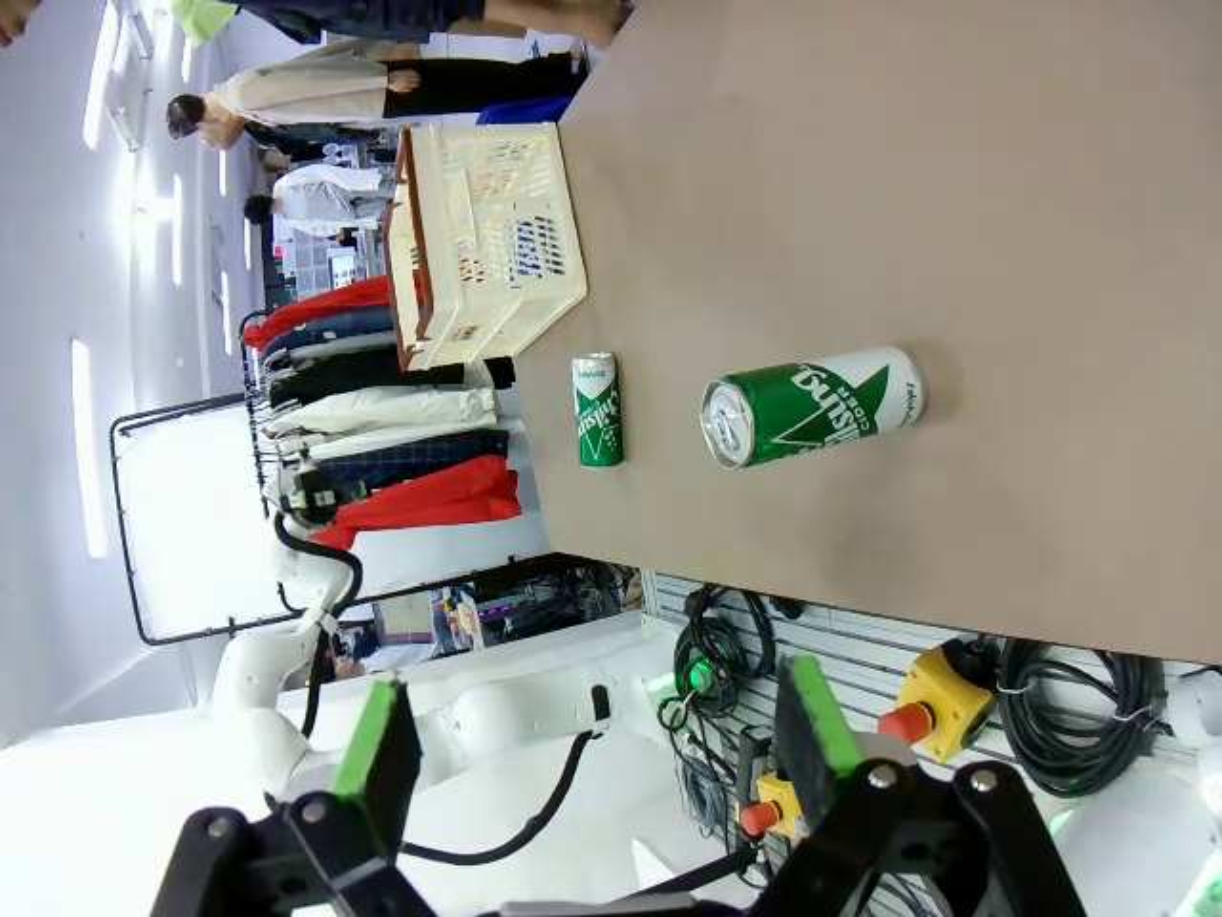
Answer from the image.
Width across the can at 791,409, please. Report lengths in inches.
I'd say 1.9 inches.
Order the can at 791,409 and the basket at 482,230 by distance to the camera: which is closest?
Going with the can.
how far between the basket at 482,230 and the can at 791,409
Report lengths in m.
Just about 0.578 metres.
